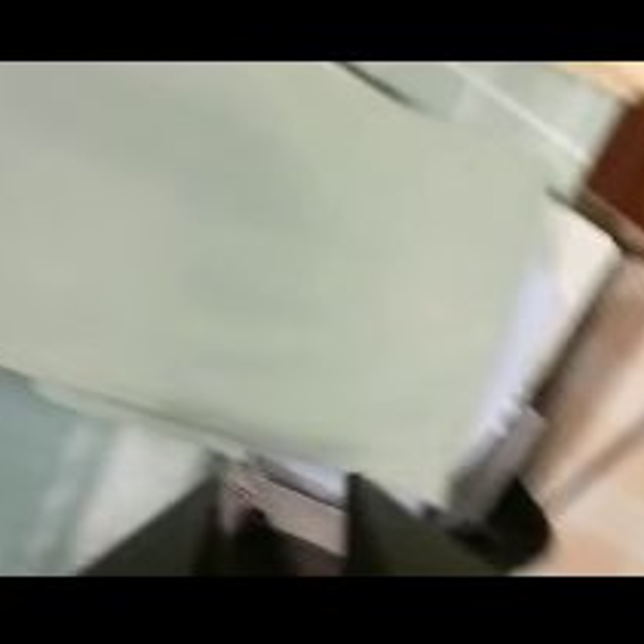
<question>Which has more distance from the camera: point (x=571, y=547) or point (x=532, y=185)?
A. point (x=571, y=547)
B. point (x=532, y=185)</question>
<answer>A</answer>
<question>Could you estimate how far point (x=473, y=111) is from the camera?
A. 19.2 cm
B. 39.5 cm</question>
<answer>B</answer>
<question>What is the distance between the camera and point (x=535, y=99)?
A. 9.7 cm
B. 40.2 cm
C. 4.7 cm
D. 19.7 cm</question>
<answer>B</answer>
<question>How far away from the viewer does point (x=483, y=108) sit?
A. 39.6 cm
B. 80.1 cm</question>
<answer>A</answer>
